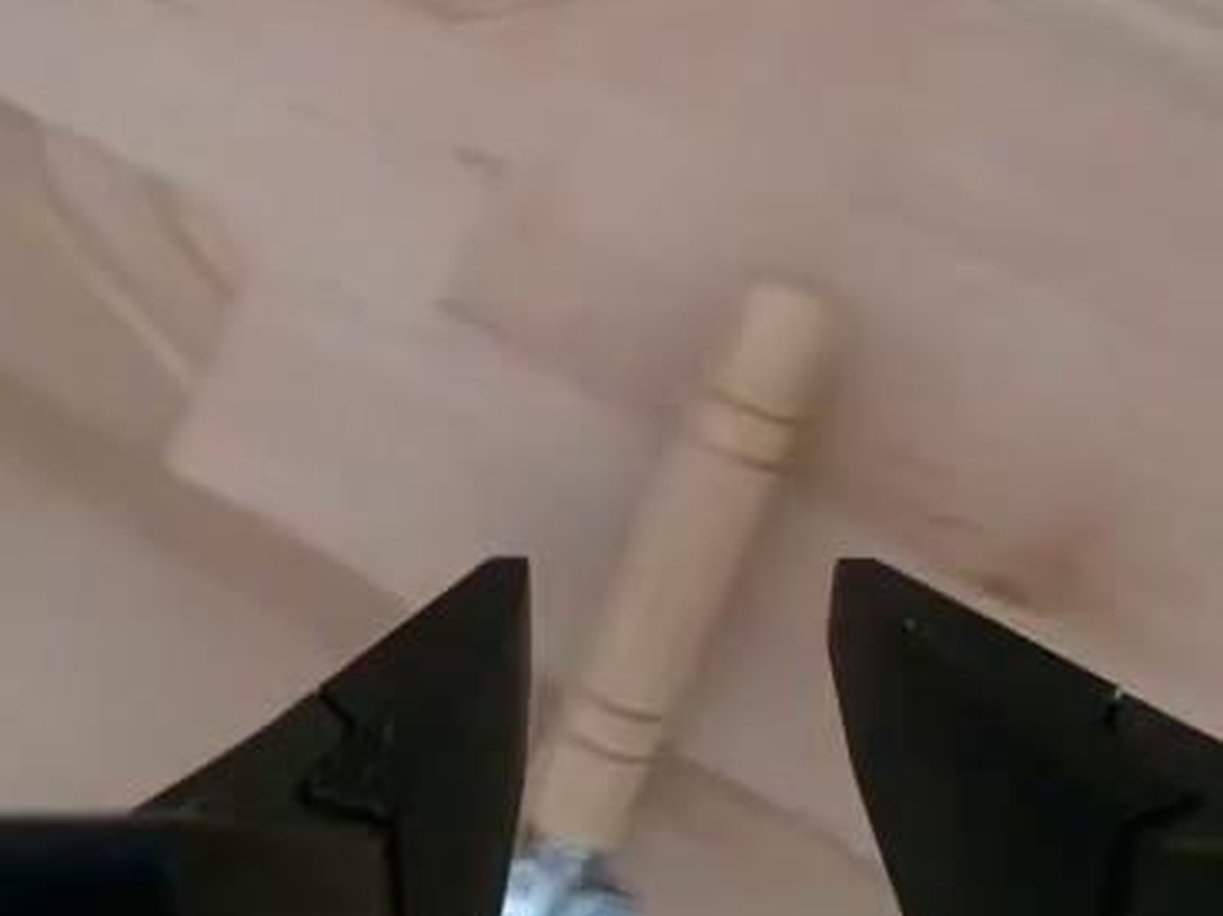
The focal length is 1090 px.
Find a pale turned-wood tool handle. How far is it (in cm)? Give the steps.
Pixel: (703, 506)
Edge pixels: (557, 841), (800, 291)
Apparent size = sqrt((800 - 557)**2 + (841 - 291)**2) = 601 px
Actual size ~ 9.4 cm
Distance = focal length * actual size / apparent size = 1090 * 9.4 / 601 = 17.0 cm
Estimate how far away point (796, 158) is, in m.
0.18
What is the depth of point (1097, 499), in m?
0.17
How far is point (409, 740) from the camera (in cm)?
6.9
